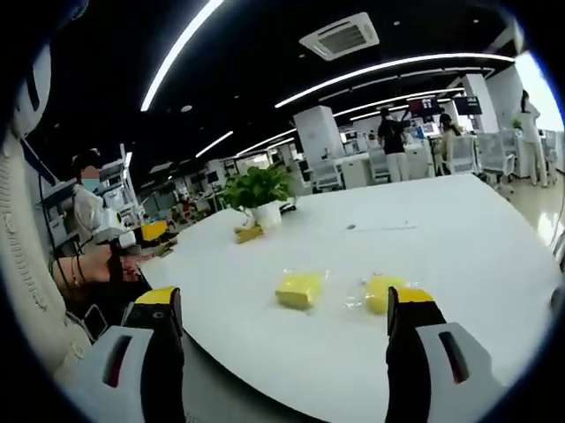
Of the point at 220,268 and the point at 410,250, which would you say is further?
the point at 220,268

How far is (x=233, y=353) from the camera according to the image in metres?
0.275

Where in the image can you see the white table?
[459, 238]

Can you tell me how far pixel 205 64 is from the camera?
6.368 feet

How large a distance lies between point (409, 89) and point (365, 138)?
2.628 meters

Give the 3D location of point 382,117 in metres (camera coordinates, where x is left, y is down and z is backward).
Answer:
(-1.537, -1.418, -2.358)

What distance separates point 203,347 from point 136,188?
262.24 inches

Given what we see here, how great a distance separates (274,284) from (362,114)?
6738mm

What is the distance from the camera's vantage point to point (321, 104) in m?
5.401

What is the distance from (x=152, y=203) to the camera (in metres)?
5.133

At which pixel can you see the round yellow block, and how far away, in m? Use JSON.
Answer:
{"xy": [381, 292], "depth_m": 0.279}

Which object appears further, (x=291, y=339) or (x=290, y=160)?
(x=290, y=160)

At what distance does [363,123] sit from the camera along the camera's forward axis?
18.466 ft

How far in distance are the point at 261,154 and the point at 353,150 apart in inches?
116.18

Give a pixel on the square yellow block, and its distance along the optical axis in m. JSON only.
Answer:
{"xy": [299, 288], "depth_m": 0.374}

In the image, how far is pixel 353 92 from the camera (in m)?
4.668

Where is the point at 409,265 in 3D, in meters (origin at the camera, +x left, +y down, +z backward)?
(-0.297, 0.136, -0.354)

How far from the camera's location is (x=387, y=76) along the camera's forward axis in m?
3.552

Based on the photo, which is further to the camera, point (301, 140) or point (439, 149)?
point (301, 140)

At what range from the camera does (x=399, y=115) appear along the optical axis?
524.7cm
